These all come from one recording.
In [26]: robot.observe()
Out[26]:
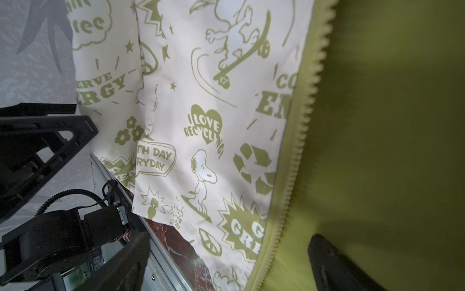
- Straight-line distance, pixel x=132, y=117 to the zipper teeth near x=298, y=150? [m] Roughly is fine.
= 0.15
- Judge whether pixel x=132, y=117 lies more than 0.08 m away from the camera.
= Yes
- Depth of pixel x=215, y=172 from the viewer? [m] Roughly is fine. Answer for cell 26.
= 0.13
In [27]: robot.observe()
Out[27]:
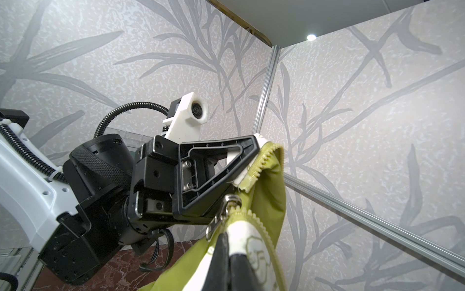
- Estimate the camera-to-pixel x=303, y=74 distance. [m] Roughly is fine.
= 0.72
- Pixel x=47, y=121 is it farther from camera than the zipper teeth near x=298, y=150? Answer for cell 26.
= Yes
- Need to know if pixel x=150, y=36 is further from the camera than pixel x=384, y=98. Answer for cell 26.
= Yes
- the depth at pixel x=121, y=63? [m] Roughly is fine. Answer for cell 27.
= 0.54
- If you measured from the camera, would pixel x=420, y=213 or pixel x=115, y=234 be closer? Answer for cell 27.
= pixel x=115, y=234
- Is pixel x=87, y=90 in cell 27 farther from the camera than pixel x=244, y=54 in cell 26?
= Yes
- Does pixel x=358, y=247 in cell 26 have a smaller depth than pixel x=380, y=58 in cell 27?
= Yes
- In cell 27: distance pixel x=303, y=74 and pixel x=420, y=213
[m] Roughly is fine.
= 0.56
